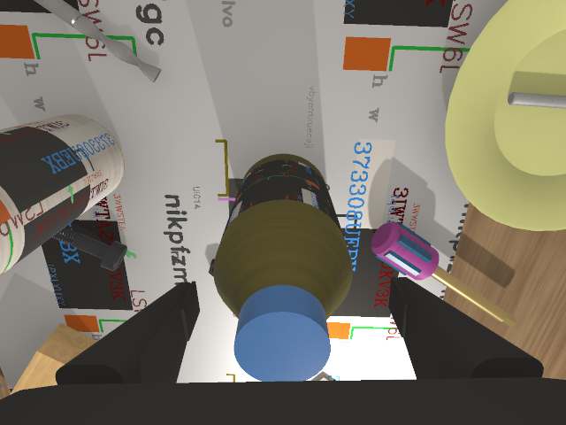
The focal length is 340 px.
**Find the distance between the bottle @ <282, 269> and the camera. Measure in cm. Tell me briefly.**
Looking through the camera, the bottle @ <282, 269> is about 11.7 centimeters away.

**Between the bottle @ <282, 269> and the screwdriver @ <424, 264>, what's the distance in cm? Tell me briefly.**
The distance of the bottle @ <282, 269> from the screwdriver @ <424, 264> is about 13.6 centimeters.

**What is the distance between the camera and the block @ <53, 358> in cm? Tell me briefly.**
The camera sees the block @ <53, 358> at a depth of 24.7 centimeters.

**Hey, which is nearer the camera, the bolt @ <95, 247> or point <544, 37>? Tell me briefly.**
Of the two, the bolt @ <95, 247> and point <544, 37>, the one nearest the camera is point <544, 37>.

